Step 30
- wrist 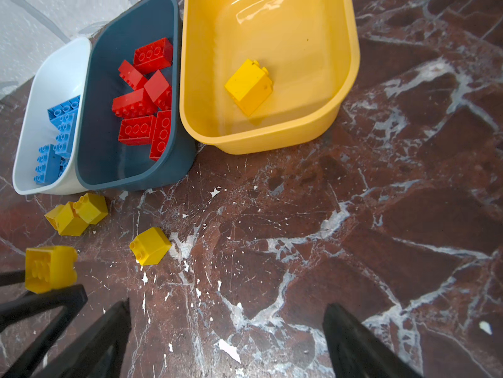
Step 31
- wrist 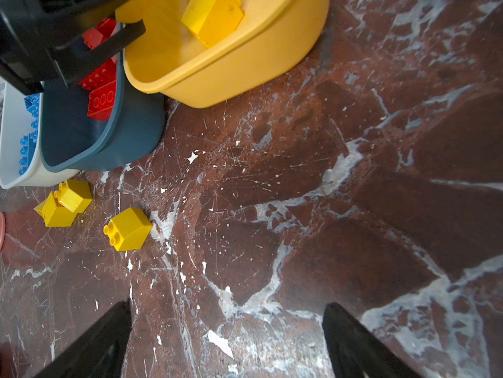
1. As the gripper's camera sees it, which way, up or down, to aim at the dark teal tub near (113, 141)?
up
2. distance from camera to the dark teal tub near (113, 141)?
7.5 in
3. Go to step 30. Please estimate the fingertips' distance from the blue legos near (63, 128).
15.4 in
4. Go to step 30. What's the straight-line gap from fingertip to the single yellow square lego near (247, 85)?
8.3 in
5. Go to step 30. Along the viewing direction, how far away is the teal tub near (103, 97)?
13.0 in
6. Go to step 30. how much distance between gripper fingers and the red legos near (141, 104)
11.7 in
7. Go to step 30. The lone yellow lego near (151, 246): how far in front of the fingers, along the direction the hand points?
5.5 in
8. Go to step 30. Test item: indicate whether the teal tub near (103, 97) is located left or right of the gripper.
left
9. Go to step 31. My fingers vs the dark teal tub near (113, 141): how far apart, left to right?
4.0 in left
